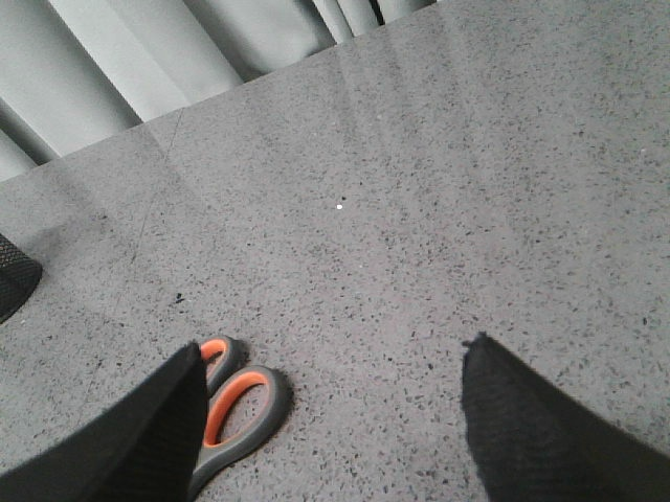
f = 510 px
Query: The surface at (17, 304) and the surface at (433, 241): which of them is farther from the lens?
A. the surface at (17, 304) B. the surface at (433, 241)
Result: A
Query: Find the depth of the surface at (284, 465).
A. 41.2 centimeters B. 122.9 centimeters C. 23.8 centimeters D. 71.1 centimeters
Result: C
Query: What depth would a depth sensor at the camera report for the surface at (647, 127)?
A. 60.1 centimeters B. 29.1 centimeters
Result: B
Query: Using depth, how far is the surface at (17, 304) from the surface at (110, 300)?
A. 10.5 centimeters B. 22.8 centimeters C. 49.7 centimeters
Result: A
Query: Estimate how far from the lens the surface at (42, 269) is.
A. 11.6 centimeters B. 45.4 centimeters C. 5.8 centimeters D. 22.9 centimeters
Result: B
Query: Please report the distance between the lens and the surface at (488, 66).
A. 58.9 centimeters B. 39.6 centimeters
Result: B
